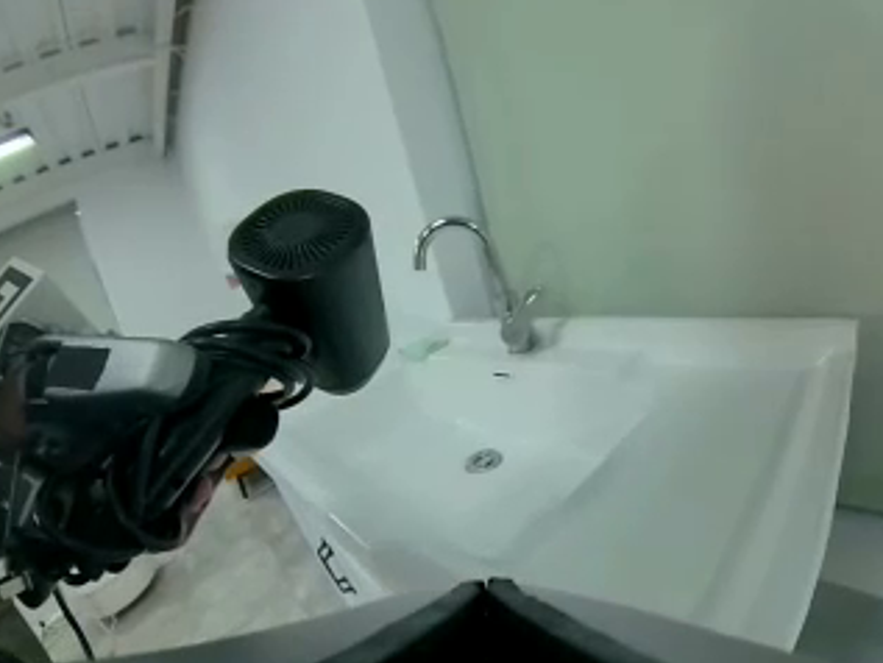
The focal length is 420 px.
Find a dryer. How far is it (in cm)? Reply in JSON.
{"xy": [307, 282], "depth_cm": 18.2}
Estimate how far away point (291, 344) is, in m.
0.20
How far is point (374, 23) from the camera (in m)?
0.70
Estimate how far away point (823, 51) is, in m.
0.38
